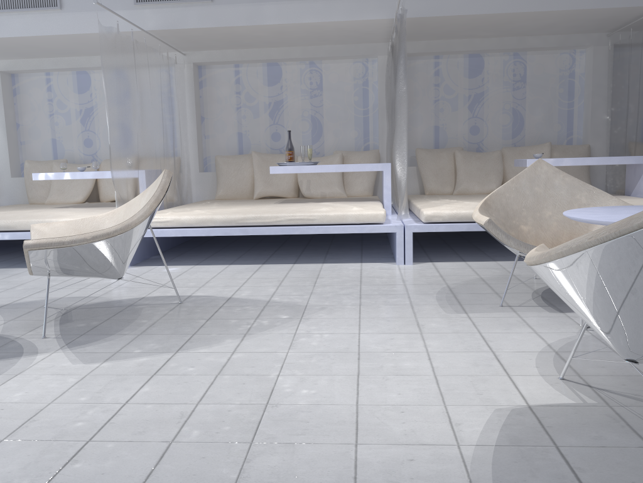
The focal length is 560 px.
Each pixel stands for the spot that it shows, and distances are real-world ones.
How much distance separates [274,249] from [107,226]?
1.98m

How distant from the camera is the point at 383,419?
168cm

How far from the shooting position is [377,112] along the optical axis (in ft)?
20.2

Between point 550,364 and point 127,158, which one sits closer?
point 550,364

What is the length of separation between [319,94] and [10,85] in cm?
356

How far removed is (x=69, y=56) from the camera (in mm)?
6093

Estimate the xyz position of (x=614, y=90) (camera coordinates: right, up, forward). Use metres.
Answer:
(2.91, 1.49, 5.52)

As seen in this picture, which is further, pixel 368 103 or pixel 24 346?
pixel 368 103

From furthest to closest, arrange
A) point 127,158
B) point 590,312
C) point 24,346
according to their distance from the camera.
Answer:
point 127,158 > point 24,346 > point 590,312

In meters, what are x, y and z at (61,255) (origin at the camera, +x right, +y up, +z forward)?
(-1.18, -0.06, 2.52)

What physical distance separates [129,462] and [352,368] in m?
0.89

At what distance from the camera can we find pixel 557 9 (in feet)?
15.6

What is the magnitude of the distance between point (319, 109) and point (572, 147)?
8.94ft

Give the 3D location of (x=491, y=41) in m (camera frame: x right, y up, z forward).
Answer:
(1.76, 2.07, 5.78)

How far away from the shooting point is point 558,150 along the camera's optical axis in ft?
19.0

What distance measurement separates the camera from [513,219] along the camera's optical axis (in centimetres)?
325

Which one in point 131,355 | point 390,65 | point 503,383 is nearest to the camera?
point 503,383

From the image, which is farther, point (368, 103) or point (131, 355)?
point (368, 103)

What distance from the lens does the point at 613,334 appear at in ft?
4.89

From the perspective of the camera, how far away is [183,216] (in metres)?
4.26

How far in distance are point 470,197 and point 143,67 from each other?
10.6 ft

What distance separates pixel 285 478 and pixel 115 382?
0.94 metres

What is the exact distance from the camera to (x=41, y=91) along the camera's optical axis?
641 cm
